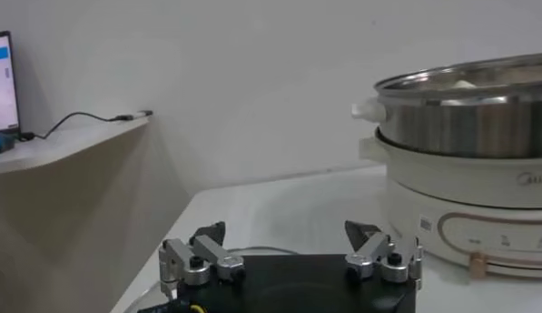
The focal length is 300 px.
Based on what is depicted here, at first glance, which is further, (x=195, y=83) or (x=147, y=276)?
(x=195, y=83)

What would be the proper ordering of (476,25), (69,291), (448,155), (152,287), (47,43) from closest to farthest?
(448,155) < (152,287) < (476,25) < (47,43) < (69,291)

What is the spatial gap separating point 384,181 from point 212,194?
0.395 meters

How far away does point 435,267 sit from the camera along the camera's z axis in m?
0.368

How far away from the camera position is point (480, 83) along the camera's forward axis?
1.613 feet

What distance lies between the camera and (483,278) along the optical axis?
13.30 inches

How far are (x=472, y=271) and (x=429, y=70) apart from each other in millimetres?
331

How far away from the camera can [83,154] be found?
775mm

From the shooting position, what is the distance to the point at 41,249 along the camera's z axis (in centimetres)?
88.0

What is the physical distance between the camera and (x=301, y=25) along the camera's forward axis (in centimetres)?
64.9

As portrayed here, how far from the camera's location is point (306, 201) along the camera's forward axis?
0.605 metres

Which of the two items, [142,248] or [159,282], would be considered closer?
[159,282]

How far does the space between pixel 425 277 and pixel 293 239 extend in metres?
0.197

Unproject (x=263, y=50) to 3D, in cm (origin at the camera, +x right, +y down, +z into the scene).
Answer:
(-1.6, -23.8, 67.1)

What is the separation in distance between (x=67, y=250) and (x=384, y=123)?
94.7 cm

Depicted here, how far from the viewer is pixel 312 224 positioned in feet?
1.709

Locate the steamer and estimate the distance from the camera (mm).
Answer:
(472, 123), 296 mm

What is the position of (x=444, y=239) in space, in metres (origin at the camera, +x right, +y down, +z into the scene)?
(0.206, 0.099, 0.352)
